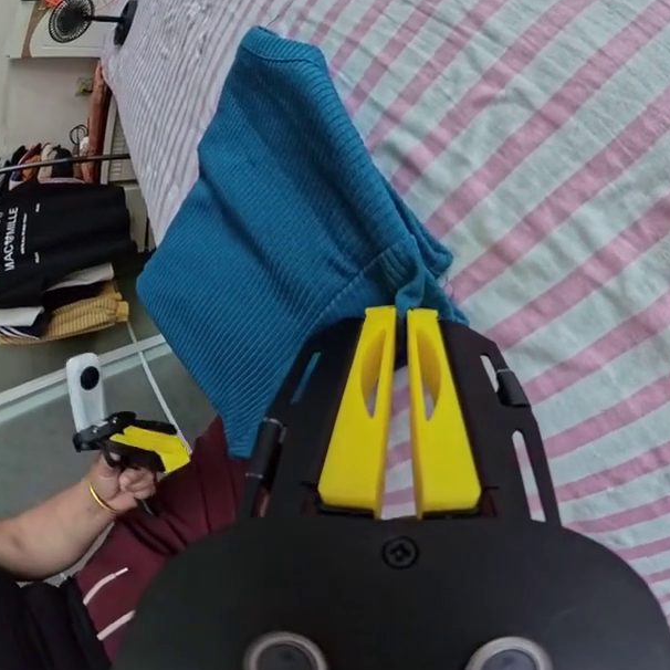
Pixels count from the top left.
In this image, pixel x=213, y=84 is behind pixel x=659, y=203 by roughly 0.220m.
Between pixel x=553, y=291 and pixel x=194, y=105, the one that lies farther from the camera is pixel x=194, y=105.
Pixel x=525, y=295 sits 0.160m from the camera.
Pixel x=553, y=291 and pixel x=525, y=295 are 0.017m apart.
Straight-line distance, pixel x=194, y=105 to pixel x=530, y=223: 0.465m.
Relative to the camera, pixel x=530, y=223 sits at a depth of 0.146m.
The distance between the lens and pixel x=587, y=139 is 0.107m.
